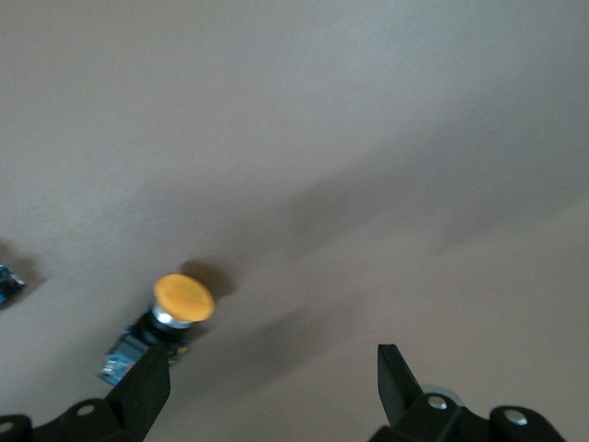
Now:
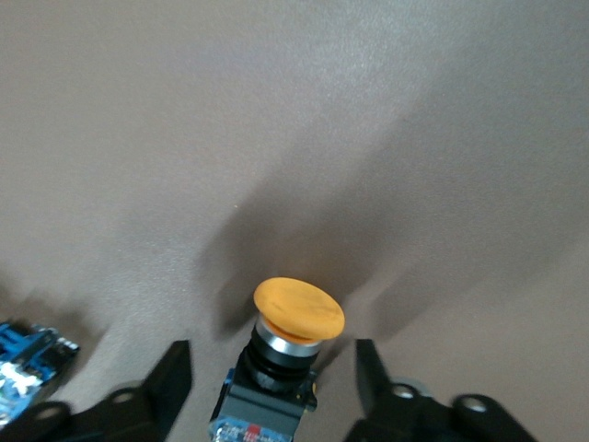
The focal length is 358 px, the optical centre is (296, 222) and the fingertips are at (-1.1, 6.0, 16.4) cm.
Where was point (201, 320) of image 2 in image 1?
[119, 286]
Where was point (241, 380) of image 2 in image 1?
[134, 333]
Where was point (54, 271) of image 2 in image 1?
[21, 228]
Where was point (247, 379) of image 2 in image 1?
[138, 334]
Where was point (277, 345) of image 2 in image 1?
[163, 318]
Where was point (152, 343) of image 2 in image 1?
[81, 294]
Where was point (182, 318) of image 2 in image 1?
[107, 282]
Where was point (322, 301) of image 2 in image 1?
[200, 297]
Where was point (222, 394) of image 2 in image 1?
[118, 339]
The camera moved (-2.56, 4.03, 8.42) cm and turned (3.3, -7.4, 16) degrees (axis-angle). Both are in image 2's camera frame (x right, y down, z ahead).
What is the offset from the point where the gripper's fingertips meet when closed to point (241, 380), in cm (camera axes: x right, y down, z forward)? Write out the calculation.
Match in image 1: (134, 333)
Lens distortion: small
Corrected for the turn = (134, 333) rotated by (-3.3, 7.4, -16) degrees = (222, 384)
Shift in x = 222 - 241 = -19 px
Pixels from centre = 222 - 296 = -74 px
Depth = (focal length * move right - pixels from centre * move ahead) / shift = (358 * (-2.56) - (-74) * 8.42) / (-19) = (-916.48 - (-623.08)) / (-19) = -293.4 / (-19) = 15.4 cm
Right of the camera = (x - centre x) * depth / focal length = (241 - 296) * 15.4 / 358 = -2.4 cm
Down from the camera = (y - centre y) * depth / focal length = (380 - 222) * 15.4 / 358 = 6.8 cm
Offset = (right, down, depth) - fingertips = (-2.4, 6.8, 15.4) - (-1.1, 6.0, 16.4) = (-1.3, 0.8, -1.0) cm
Would closing now pinch that exact spot? yes
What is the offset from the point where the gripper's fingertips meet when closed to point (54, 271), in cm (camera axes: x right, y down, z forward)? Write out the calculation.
Match in image 1: (21, 228)
Lens distortion: small
Corrected for the turn = (21, 228) rotated by (-3.3, 7.4, -16) degrees = (100, 311)
Shift in x = 100 - 54 = 46 px
Pixels from centre = 100 - 296 = -196 px
Depth = (focal length * move right - pixels from centre * move ahead) / shift = (358 * (-2.56) - (-196) * 8.42) / 46 = (-916.48 - (-1650.32)) / 46 = 733.84 / 46 = 16.0 cm
Right of the camera ~ -11.0 cm
Down from the camera ~ 2.2 cm
Offset = (right, down, depth) - fingertips = (-11.0, 2.2, 16.0) - (-1.1, 6.0, 16.4) = (-9.9, -3.8, -0.4) cm
Would closing now pinch that exact spot? no
